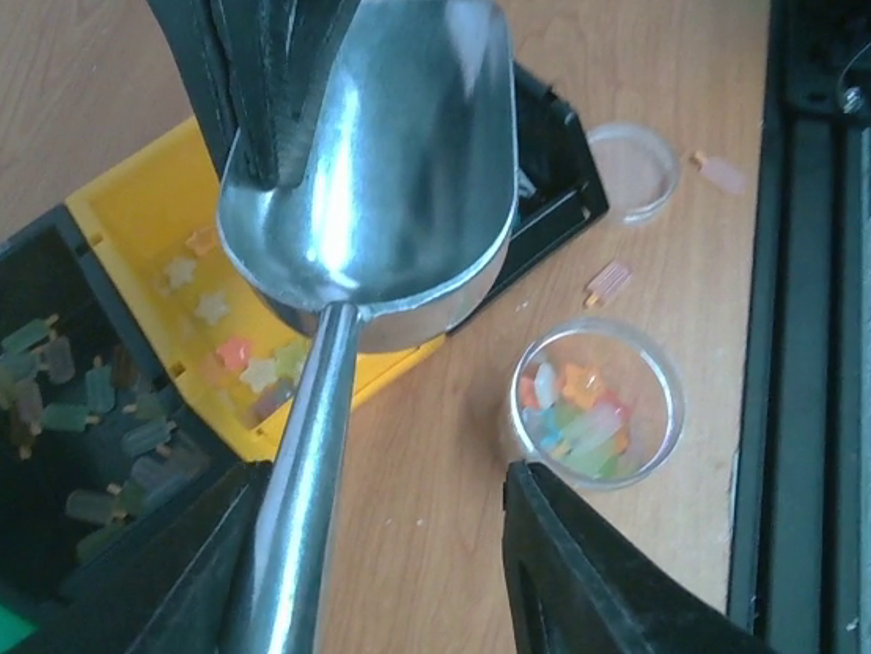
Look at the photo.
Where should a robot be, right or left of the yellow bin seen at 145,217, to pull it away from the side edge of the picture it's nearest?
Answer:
Right
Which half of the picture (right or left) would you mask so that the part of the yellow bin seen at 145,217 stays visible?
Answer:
Right
